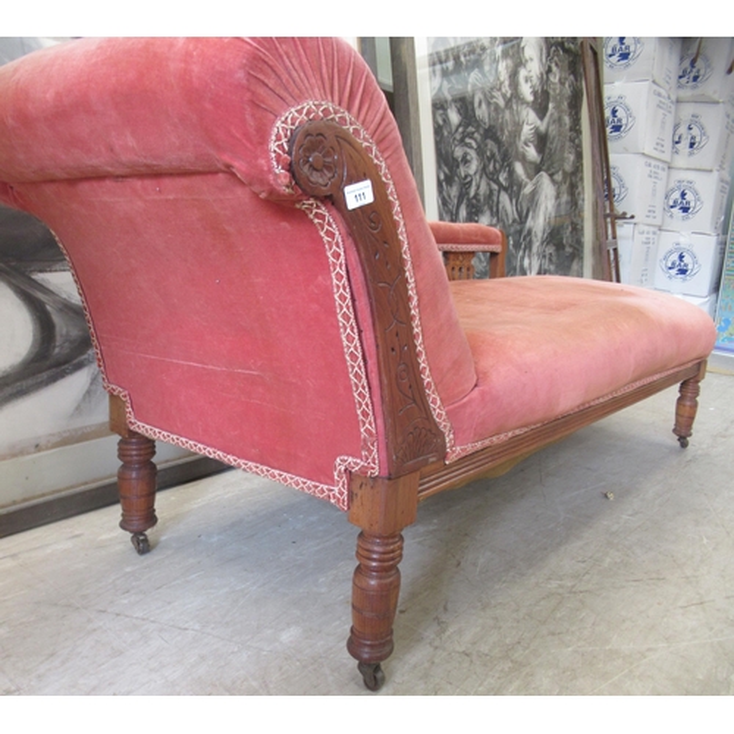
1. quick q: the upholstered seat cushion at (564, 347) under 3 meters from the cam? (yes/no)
yes
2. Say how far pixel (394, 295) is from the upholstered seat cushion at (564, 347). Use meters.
The distance is about 0.67 meters.
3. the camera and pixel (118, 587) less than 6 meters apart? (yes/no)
yes
